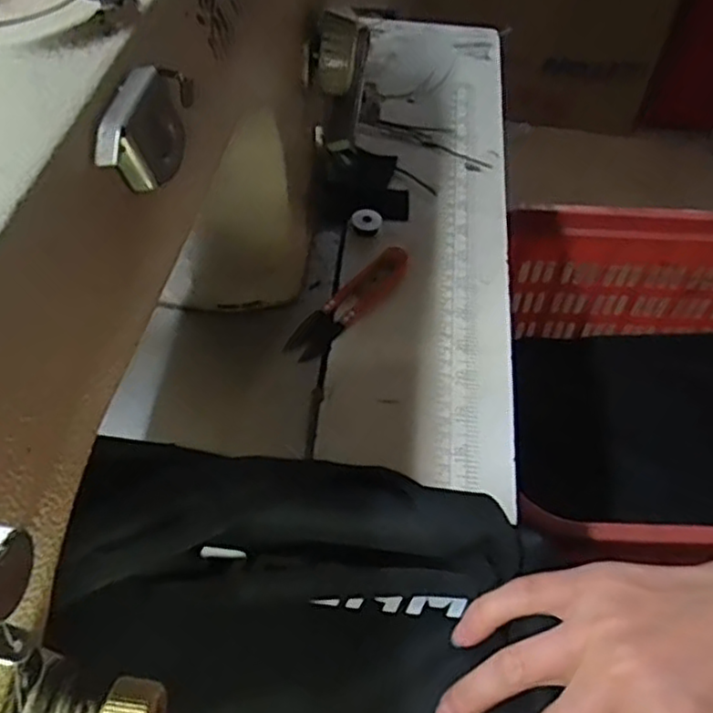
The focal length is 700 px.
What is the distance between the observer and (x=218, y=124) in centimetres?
24.1

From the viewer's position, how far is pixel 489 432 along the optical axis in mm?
389

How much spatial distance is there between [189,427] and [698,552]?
0.46 meters

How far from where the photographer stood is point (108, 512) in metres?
0.28

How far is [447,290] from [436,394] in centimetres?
8.1

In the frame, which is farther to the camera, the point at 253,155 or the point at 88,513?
the point at 253,155

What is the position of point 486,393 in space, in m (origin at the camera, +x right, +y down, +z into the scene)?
(0.075, 0.021, 0.400)

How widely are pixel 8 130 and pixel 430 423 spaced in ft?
0.92

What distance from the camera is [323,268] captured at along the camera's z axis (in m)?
0.46

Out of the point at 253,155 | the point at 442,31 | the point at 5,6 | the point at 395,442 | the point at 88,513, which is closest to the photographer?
the point at 5,6

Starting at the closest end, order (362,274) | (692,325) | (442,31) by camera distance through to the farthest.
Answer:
(362,274), (442,31), (692,325)

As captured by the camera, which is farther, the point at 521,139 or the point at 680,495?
the point at 521,139

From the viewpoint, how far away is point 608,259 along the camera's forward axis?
0.86 m

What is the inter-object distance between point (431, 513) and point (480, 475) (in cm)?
8.1

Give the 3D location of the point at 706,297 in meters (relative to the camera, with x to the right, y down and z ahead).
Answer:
(0.449, -0.076, 0.896)

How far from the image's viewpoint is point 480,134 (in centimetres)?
53.9

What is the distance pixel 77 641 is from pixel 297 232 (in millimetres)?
246

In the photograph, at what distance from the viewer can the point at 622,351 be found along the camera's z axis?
95.3 cm

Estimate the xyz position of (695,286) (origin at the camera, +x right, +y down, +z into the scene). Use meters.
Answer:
(0.428, -0.088, 0.882)

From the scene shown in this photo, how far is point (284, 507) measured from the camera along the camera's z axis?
305 millimetres

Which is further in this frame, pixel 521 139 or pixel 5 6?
pixel 521 139

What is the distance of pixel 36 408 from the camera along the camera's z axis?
0.495 ft

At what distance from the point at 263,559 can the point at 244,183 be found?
0.595 feet
